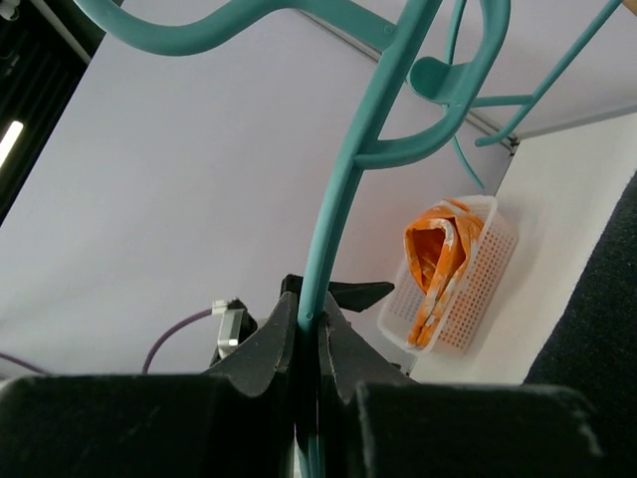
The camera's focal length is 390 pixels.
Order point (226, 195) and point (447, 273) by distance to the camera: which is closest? Point (447, 273)
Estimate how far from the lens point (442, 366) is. 824 millimetres
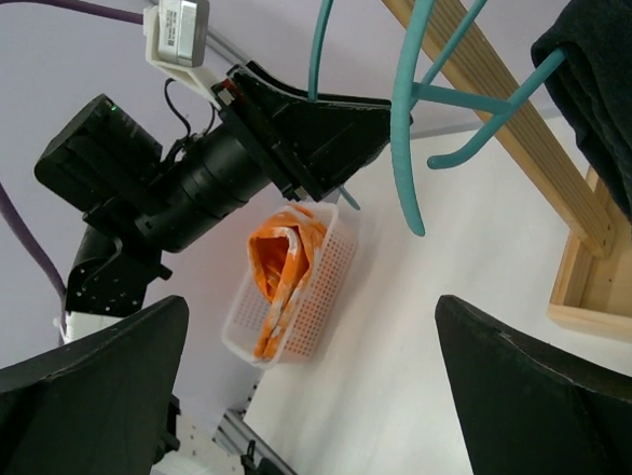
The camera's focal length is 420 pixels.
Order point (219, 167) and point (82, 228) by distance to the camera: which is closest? Point (219, 167)
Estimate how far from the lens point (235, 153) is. 284 millimetres
